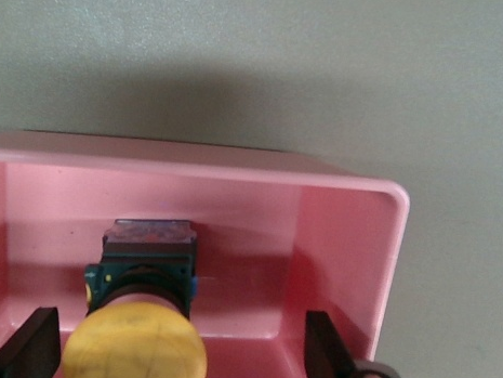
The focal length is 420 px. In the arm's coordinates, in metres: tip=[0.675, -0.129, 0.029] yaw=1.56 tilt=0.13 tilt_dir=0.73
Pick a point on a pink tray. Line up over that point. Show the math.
Pink tray: pixel (340, 232)
Spot straight below the gripper: (186, 321)
Error right in the image: about 0.057 m
Error up in the image: about 0.038 m
Image right, in the arm's axes = (cos(yaw), sin(yaw)) = (cos(1.56), sin(1.56)) = (0.011, 1.000)
Image up, in the arm's axes = (-sin(yaw), cos(yaw)) = (-1.000, 0.011)
Move = error right * image right + error up * image up = 0.057 * (0.011, 1.000) + 0.038 * (-1.000, 0.011) = (-0.037, 0.057) m
Target = tip + move = (0.675, -0.129) + (-0.037, 0.057) = (0.638, -0.072) m
Distance to move = sqrt((-0.037)^2 + 0.057^2) = 0.068 m
Lined up to begin with (within 0.02 m)? 0.068 >= 0.02, so no
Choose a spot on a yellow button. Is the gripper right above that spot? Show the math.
Yellow button: pixel (135, 362)
Spot straight below the gripper: (186, 321)
Error right in the image: about -0.014 m
Error up in the image: about 0.020 m (measured parallel to the ground, though from here the point appears below the landing spot)
Image right, in the arm's axes = (cos(yaw), sin(yaw)) = (cos(1.56), sin(1.56)) = (0.011, 1.000)
Image up, in the arm's axes = (-sin(yaw), cos(yaw)) = (-1.000, 0.011)
Move = error right * image right + error up * image up = -0.014 * (0.011, 1.000) + 0.020 * (-1.000, 0.011) = (-0.020, -0.014) m
Target = tip + move = (0.675, -0.129) + (-0.020, -0.014) = (0.655, -0.143) m
Distance to move = sqrt((-0.020)^2 + (-0.014)^2) = 0.024 m
Lined up (within 0.02 m)? 0.024 >= 0.02, so no
